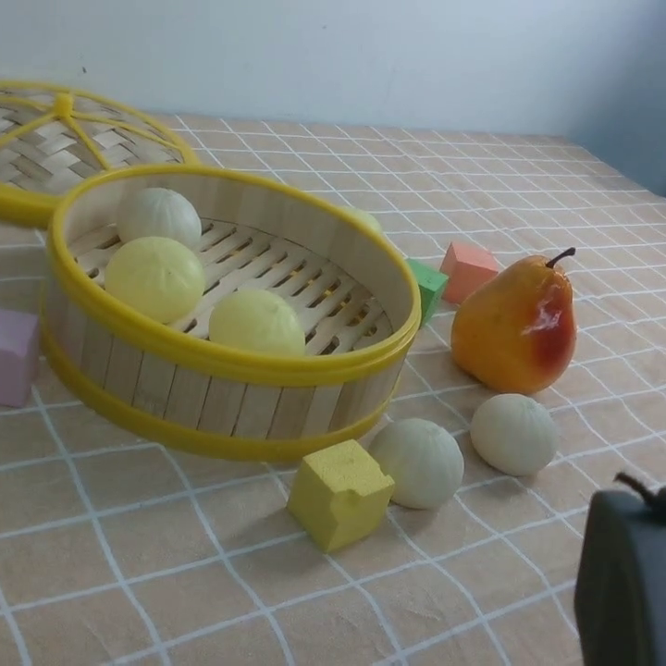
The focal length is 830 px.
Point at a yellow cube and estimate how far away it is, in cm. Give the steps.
Pixel: (343, 488)
Edges: (308, 455), (370, 532)
Span in the image = sqrt((370 - 308)**2 + (532 - 455)**2) = 99 px
Physical span ~ 5.0 cm
Depth = focal length * physical span / span in the image = 830 * 5.0 / 99 = 41.9 cm
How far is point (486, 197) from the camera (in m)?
0.874
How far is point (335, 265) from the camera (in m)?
0.586
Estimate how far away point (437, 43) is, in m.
0.933
